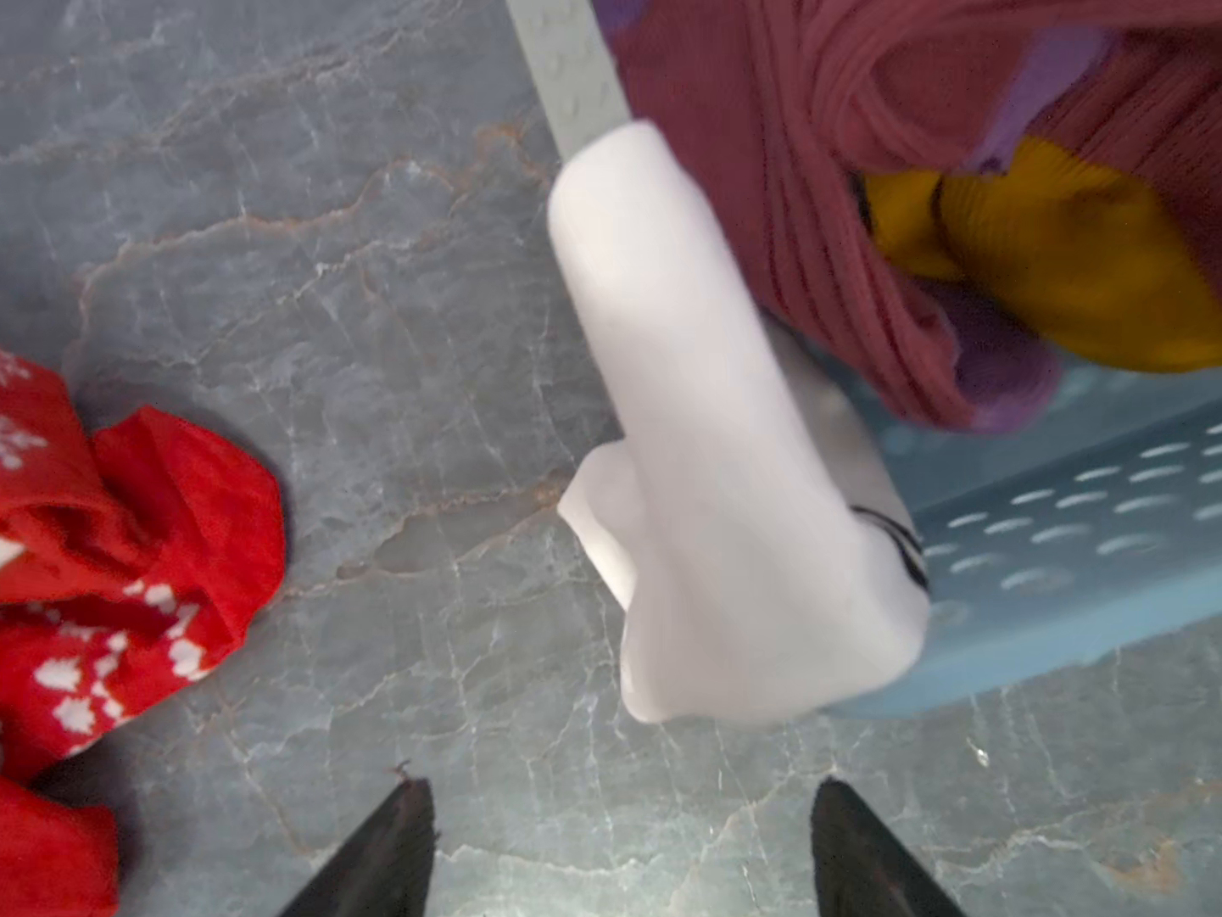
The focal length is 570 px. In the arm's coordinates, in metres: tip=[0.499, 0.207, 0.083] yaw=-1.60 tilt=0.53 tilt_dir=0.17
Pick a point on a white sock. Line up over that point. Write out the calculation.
White sock: at (768, 591)
Where the gripper would land: (646, 701)
Error right in the picture ≈ 0.022 m
Error up in the picture ≈ 0.038 m
Picture right, in the arm's axes = (cos(yaw), sin(yaw)) = (cos(-1.60), sin(-1.60)) = (-0.029, -1.000)
Picture up, in the arm's axes = (-sin(yaw), cos(yaw)) = (1.000, -0.029)
Move = error right × picture right + error up × picture up = 0.022 × (-0.029, -1.000) + 0.038 × (1.000, -0.029) = (0.037, -0.023) m
New position = tip + move = (0.499, 0.207) + (0.037, -0.023) = (0.536, 0.184) m
Distance to move = √(0.037² + (-0.023)²) = 0.044 m
Lined up before the move (within 0.02 m)? 0.044 ≥ 0.02, so no
